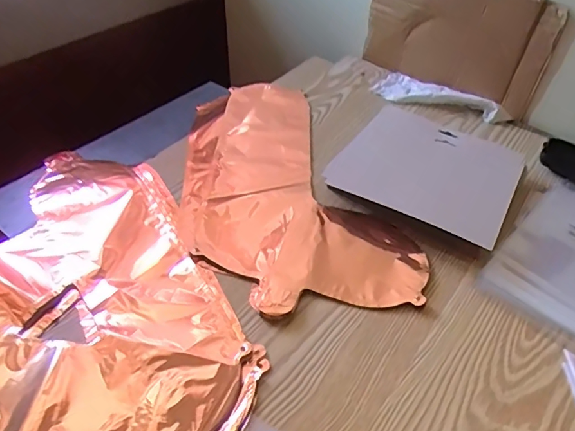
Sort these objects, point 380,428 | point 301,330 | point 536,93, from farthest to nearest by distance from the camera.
1. point 536,93
2. point 301,330
3. point 380,428

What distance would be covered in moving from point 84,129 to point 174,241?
51.8 centimetres

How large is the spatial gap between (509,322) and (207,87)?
0.611 m

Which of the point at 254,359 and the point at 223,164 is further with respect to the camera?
the point at 223,164

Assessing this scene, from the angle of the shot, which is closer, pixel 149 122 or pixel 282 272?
pixel 282 272

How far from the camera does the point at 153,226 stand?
20.86 inches

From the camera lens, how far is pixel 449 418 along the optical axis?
384 millimetres

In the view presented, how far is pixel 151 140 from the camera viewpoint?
773 millimetres

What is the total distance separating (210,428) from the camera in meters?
0.368

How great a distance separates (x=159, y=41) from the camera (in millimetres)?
913

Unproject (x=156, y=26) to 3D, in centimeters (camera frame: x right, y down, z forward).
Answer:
(-25.8, -37.1, 92.3)

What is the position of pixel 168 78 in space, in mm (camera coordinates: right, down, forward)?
(-244, -280, 965)

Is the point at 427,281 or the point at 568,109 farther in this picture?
the point at 568,109

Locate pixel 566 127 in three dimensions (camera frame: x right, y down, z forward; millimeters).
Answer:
(408, -128, 682)

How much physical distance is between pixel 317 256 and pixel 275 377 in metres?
0.143

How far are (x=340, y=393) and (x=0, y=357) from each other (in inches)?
11.60

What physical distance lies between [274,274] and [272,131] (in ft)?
0.886

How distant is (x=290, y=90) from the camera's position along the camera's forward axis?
758 millimetres

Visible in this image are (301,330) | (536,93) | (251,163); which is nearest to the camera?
(301,330)

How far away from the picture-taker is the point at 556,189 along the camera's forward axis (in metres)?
0.601

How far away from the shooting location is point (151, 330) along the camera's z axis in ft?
1.406

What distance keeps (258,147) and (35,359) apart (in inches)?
14.51

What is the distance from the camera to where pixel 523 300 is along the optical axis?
470 mm
